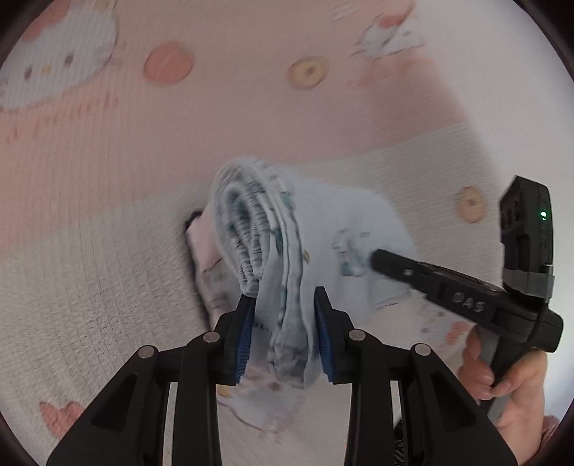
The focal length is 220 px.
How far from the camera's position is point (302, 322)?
0.096 m

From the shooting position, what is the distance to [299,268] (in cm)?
10.1

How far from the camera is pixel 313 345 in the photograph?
94mm

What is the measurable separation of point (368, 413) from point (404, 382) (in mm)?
28

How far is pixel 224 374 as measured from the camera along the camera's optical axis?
0.202 feet

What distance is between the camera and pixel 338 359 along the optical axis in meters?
0.068

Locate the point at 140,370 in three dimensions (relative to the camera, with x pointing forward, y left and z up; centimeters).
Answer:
(5.4, 5.0, -4.5)

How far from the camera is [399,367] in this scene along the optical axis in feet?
0.199

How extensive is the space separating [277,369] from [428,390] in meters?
0.075

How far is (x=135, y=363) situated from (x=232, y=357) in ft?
0.123

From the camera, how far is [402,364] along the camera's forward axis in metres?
0.062

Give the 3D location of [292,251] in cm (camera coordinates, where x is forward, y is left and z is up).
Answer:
(10.1, -0.3, -0.6)

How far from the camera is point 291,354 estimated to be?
98 millimetres

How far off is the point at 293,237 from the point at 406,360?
0.073 meters

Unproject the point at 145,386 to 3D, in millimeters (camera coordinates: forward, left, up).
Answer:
(48, 45, -47)

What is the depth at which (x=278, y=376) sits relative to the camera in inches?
3.92
